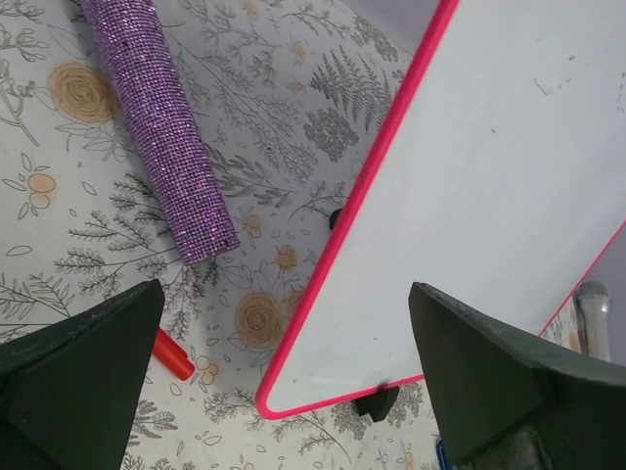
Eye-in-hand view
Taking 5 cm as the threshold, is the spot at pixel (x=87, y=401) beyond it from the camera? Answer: yes
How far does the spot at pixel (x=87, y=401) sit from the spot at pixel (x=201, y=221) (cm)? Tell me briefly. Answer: Looks like 15.8 cm.
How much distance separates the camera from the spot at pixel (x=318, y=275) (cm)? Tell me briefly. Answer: Approximately 20.4 cm.
